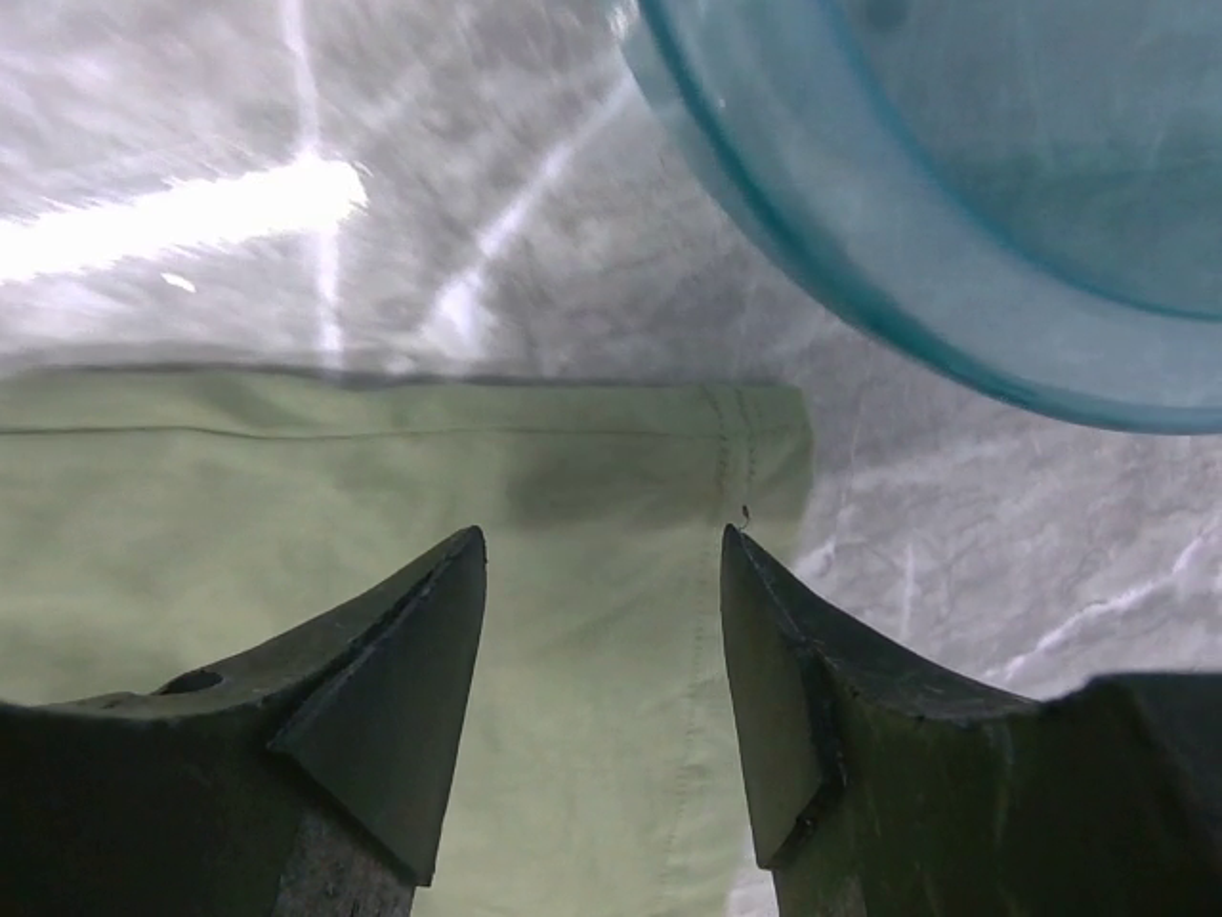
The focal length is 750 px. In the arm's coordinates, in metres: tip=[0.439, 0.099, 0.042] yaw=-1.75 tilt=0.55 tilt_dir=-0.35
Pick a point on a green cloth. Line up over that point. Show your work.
Green cloth: at (188, 514)
Where the gripper would land: (592, 495)
Offset right in the image ≈ -0.090 m
Offset up in the image ≈ 0.000 m
Image right, in the arm's axes = (cos(yaw), sin(yaw)) = (cos(-1.75), sin(-1.75)) = (-0.178, -0.984)
Image up, in the arm's axes = (-sin(yaw), cos(yaw)) = (0.984, -0.178)
Move = offset right · image right + offset up · image up = -0.090 · (-0.178, -0.984) + 0.000 · (0.984, -0.178) = (0.016, 0.089) m
Target = tip + move = (0.439, 0.099) + (0.016, 0.089) = (0.455, 0.188) m
Length of the move = √(0.016² + 0.089²) = 0.090 m
Lined up before moving (within 0.02 m)? 0.090 ≥ 0.02, so no
